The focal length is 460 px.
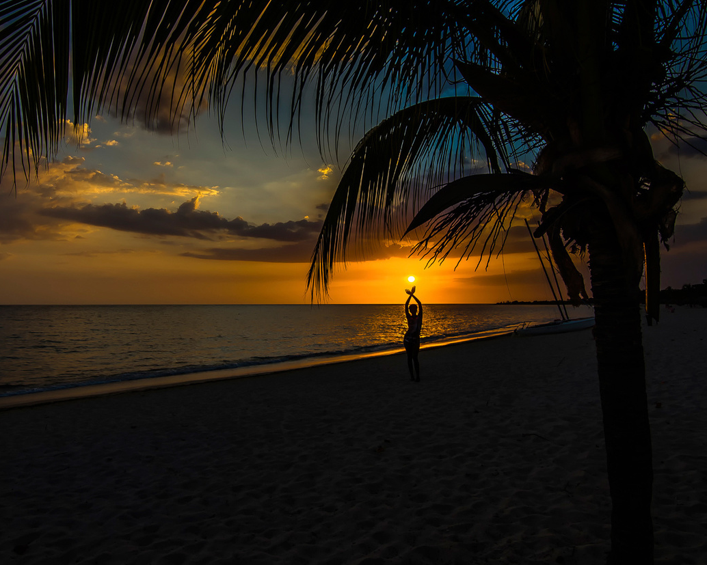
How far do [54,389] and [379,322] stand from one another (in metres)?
52.3

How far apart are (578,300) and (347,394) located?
8969 mm

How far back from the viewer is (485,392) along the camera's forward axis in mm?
10082

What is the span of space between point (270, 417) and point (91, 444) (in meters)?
2.99

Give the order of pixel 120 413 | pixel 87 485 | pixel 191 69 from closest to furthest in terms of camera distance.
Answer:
1. pixel 191 69
2. pixel 87 485
3. pixel 120 413

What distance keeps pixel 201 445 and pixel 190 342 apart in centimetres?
2794

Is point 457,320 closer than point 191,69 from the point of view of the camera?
No

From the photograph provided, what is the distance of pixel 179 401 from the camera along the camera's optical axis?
10.7m

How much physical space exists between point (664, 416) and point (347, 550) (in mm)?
5919

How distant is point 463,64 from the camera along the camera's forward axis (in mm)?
1916

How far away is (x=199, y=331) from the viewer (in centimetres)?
4655

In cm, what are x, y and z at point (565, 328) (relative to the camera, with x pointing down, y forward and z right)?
(286, 2922, 1333)

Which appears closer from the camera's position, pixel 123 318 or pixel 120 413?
pixel 120 413

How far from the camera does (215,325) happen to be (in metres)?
57.9

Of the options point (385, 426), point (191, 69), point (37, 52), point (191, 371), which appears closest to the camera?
point (37, 52)

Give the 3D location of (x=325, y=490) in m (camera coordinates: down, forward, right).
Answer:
(2.22, 4.94, -0.31)

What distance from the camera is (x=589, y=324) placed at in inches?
1230

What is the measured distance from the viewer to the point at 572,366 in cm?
1324

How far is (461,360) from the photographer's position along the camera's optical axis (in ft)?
55.3

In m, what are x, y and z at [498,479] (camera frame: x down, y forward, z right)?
(2.12, 5.02, 1.55)

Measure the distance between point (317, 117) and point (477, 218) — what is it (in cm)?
92

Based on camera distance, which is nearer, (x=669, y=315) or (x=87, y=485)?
(x=87, y=485)

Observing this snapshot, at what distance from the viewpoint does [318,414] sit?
28.7 feet
